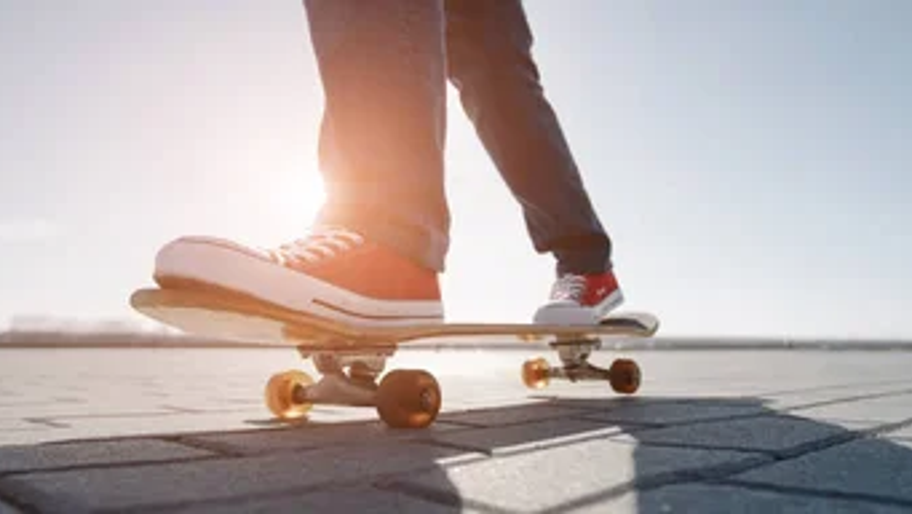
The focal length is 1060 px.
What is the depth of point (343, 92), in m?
1.137
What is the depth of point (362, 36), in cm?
112.5
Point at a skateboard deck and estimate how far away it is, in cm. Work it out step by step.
Pixel: (338, 333)
Endpoints: (129, 301), (653, 333)
Size in pixels = √((653 − 129)² + (333 − 301)²) = 525 px
Real size ≈ 51.5 cm
Distance from the camera = focal length × real size ÷ size in pixels = 1060 × 51.5 ÷ 525 = 104.0 cm
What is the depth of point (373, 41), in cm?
112.3
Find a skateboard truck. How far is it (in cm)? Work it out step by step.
Pixel: (357, 386)
Endpoints: (268, 378), (439, 394)
Size in pixels = √((439 − 268)² + (394 − 378)²) = 172 px
Real size ≈ 18.7 cm
Distance from the camera = focal length × real size ÷ size in pixels = 1060 × 18.7 ÷ 172 = 115.2 cm
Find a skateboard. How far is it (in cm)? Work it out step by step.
Pixel: (370, 349)
Endpoints: (129, 301), (637, 370)
Size in pixels = √((637 − 129)² + (370 − 301)²) = 513 px
Real size ≈ 54.7 cm
Distance from the camera = focal length × real size ÷ size in pixels = 1060 × 54.7 ÷ 513 = 113.0 cm
